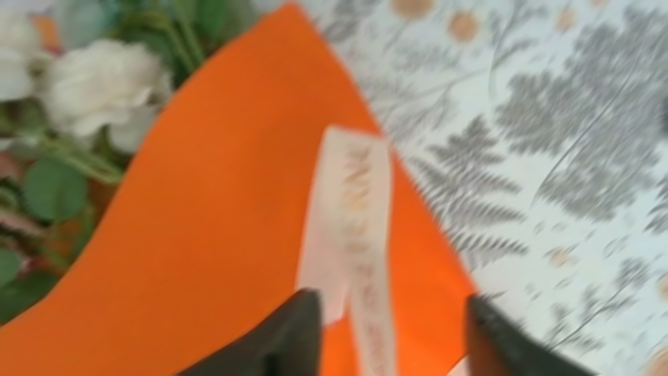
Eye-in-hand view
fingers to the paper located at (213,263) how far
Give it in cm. 14.1 cm.
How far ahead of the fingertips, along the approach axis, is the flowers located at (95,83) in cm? 14.4 cm.
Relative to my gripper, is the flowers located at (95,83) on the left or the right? Left.
